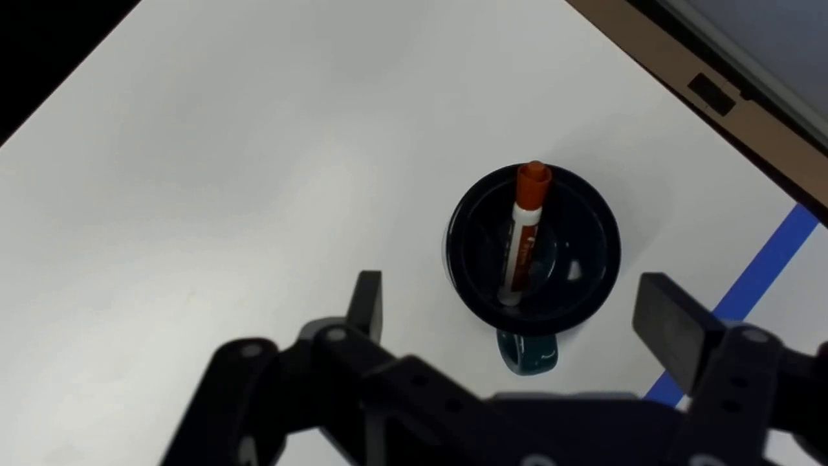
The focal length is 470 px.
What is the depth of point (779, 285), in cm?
37.8
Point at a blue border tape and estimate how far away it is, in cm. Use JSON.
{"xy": [792, 233], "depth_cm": 38.0}
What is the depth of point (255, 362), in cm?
10.3
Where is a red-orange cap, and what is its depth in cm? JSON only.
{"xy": [533, 173], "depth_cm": 26.3}
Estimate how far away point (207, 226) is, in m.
0.364
